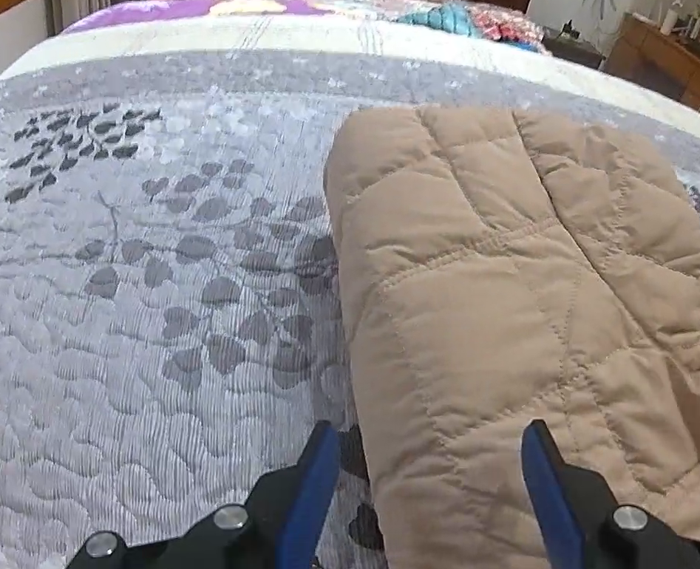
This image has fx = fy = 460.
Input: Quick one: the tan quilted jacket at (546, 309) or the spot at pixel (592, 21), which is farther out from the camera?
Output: spot at pixel (592, 21)
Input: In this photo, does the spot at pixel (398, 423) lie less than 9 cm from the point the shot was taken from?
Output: No
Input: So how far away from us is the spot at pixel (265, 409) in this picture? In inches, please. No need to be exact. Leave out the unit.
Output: 8
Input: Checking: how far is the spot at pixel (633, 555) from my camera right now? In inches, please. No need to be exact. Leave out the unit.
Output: 2
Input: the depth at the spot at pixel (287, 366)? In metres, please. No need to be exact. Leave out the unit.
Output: 0.23
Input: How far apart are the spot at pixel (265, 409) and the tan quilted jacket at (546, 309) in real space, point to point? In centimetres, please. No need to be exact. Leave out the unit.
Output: 14
